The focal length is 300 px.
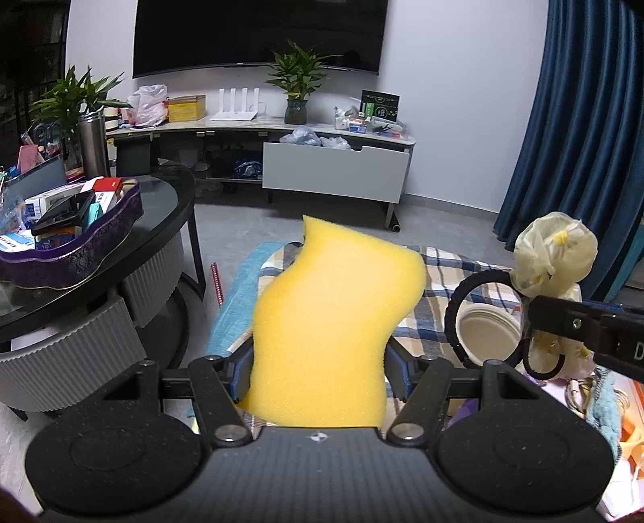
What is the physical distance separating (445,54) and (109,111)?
5.597 ft

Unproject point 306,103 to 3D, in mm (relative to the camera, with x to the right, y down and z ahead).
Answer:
(-69, -752, 1166)

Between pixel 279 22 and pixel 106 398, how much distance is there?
153.8 cm

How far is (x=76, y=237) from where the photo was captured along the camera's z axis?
0.261 meters

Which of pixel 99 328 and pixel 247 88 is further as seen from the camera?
pixel 247 88

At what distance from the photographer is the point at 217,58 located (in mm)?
1120

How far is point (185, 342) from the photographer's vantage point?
2.308ft

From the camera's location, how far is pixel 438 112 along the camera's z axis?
128.5 cm

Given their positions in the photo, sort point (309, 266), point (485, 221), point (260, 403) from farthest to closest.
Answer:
1. point (485, 221)
2. point (309, 266)
3. point (260, 403)

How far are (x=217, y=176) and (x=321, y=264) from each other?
130.6 cm

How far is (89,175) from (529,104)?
6.193 feet

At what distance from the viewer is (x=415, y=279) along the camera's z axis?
0.420ft

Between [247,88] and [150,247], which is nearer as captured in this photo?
[150,247]

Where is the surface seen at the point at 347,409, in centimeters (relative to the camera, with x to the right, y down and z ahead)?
(1.0, 4.9, 10.2)

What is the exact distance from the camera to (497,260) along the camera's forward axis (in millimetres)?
1268

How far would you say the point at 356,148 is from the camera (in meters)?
1.122

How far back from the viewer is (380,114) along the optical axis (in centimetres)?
125.7

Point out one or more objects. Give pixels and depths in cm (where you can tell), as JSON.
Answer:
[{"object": "plaid blanket", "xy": [438, 266], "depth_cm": 47.7}, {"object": "yellow sponge", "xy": [333, 334], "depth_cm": 11.3}, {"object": "black hair tie", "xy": [453, 315]}, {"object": "pale scrunchie", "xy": [555, 254], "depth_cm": 10.6}]
